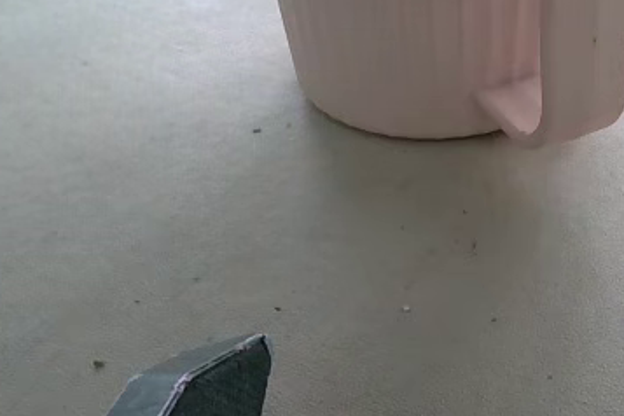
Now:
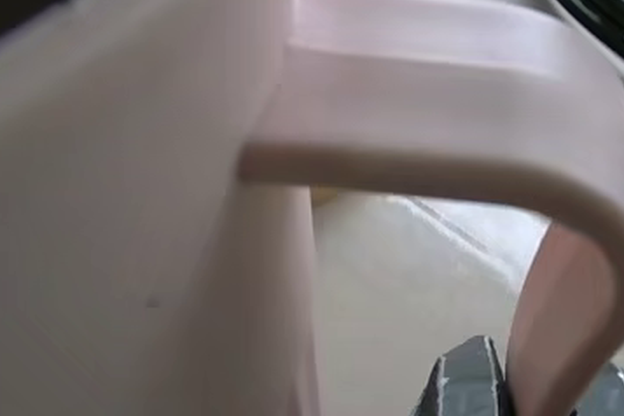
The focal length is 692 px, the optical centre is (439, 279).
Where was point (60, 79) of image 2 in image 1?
out of view
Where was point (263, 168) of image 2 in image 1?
moved
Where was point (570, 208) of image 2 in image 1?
moved
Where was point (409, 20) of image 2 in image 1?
out of view
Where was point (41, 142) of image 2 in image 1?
out of view
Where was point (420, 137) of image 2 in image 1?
out of view
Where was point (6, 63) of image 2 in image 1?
out of view
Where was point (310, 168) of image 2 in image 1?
moved
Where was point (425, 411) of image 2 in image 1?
on the gripper
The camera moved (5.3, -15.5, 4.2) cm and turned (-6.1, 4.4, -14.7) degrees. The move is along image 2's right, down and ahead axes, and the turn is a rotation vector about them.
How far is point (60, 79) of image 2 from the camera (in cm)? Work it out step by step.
Match in image 1: out of view, so can't triangulate
Estimated depth ≈ 5.2 cm
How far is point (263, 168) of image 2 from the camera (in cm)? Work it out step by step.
Match in image 1: it moved, so can't triangulate
Estimated depth ≈ 5.5 cm
